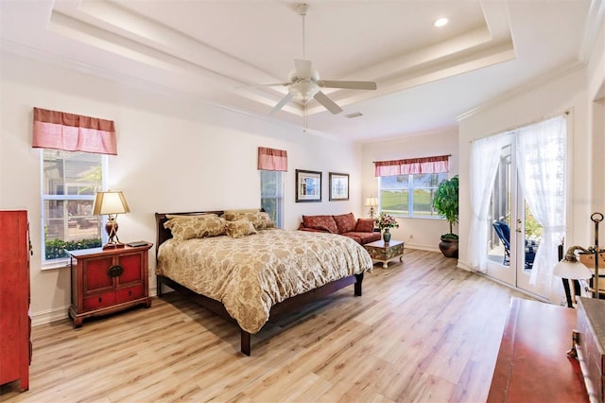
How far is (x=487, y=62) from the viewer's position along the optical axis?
3.18 metres

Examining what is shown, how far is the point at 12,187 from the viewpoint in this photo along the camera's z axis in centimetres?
285

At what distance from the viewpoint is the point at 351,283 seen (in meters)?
3.74

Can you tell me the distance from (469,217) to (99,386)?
17.8 feet

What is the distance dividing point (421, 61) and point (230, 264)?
127 inches

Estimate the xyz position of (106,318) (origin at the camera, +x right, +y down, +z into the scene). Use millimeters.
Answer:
(-2170, 1292, 3131)

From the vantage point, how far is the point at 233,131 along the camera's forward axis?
15.8ft

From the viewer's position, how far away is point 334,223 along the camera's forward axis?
251 inches

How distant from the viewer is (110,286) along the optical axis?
312 cm

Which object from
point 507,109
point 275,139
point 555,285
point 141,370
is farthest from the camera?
point 275,139

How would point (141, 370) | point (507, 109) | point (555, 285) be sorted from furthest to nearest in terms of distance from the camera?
point (507, 109) → point (555, 285) → point (141, 370)

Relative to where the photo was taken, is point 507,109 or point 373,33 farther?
point 507,109

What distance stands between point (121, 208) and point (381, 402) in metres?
3.14

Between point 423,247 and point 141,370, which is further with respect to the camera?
point 423,247

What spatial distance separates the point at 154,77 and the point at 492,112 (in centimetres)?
489

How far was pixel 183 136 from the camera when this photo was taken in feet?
13.6

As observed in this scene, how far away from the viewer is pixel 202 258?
3.01 metres

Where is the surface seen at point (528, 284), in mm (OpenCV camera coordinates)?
(3091, 1129, 3863)

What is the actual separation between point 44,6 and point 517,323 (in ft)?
12.6

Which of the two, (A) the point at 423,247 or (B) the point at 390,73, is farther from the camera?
(A) the point at 423,247

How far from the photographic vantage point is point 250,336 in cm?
248

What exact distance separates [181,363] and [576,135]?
15.0 feet

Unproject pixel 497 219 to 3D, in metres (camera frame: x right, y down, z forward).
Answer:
(3.15, 0.28, 4.57)
